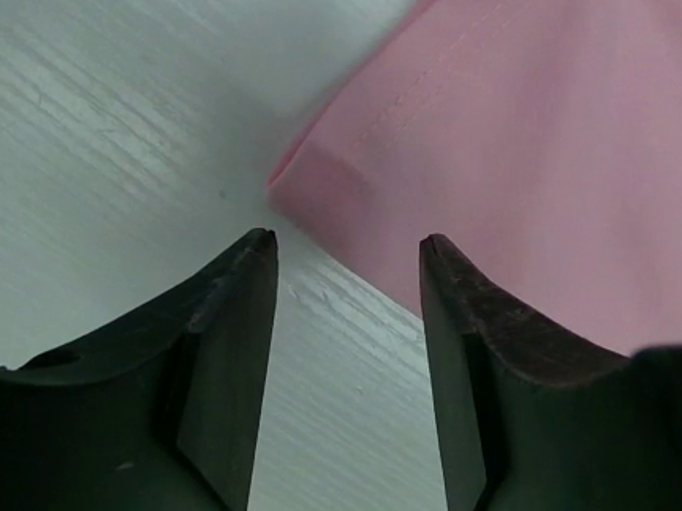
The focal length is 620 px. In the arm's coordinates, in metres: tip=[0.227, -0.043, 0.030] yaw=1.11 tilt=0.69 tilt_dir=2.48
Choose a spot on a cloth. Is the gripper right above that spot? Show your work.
Cloth: at (624, 103)
Where the gripper would land: (340, 223)
Error right in the image ≈ 0.080 m
Error up in the image ≈ 0.031 m
Image right, in the arm's axes = (cos(yaw), sin(yaw)) = (cos(1.11), sin(1.11)) = (0.445, 0.896)
Image up, in the arm's axes = (-sin(yaw), cos(yaw)) = (-0.896, 0.445)
Move = error right · image right + error up · image up = 0.080 · (0.445, 0.896) + 0.031 · (-0.896, 0.445) = (0.008, 0.085) m
New position = tip + move = (0.227, -0.043) + (0.008, 0.085) = (0.235, 0.042) m
Distance to move = √(0.008² + 0.085²) = 0.085 m
Lined up (within 0.02 m)? 0.085 ≥ 0.02, so no
